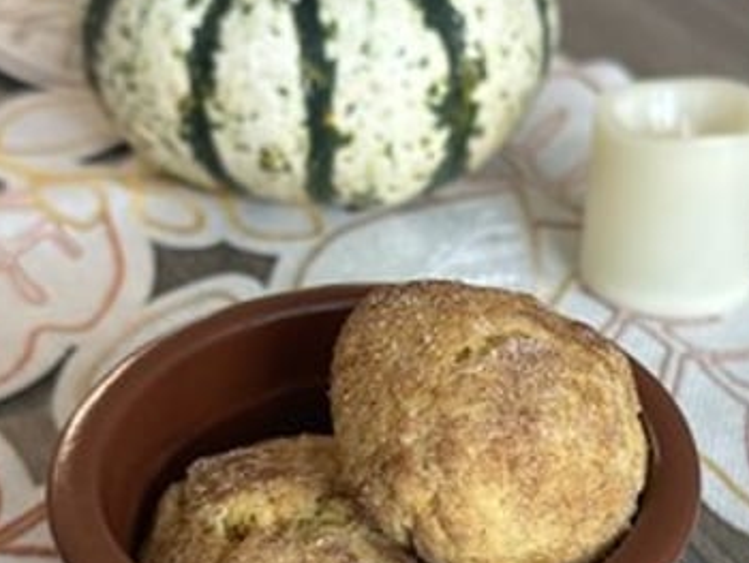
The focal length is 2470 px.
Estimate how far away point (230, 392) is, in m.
0.50
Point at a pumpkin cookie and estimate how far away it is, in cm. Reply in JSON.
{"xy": [289, 551], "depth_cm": 44.7}
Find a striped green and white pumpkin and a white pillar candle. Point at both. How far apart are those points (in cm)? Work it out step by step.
Striped green and white pumpkin: pixel (317, 24), depth ~ 60.2 cm
White pillar candle: pixel (677, 195), depth ~ 59.1 cm
Gap in the image plane ~ 9.6 cm
Depth gap = 60.2 - 59.1 = 1.1 cm
Total distance = sqrt(gap in the image plane**2 + depth gap**2) = sqrt(9.6**2 + 1.1**2) = 9.7 cm
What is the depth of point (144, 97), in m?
0.62
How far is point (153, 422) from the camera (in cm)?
48.3
